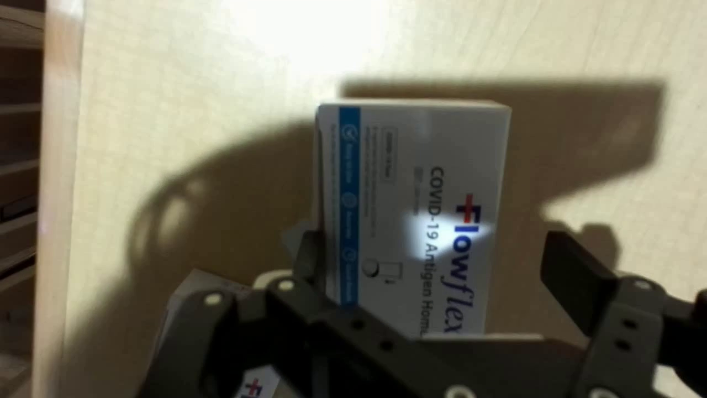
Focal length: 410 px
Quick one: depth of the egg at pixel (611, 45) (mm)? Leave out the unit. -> No egg in this image
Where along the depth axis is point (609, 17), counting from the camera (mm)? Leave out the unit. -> 180
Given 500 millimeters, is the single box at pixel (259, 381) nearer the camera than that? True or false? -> True
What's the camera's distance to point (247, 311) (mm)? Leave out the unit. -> 112
